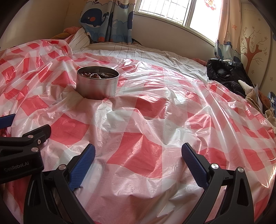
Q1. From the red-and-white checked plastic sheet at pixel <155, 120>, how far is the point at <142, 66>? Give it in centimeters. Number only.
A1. 31.4

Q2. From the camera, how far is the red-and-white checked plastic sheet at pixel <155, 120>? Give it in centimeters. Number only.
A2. 17.4

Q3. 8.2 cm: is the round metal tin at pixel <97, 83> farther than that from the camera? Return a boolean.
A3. true

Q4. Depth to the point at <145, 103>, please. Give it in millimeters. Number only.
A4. 201

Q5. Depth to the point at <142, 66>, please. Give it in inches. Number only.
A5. 16.0

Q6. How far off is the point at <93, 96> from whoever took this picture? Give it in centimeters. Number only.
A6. 19.1

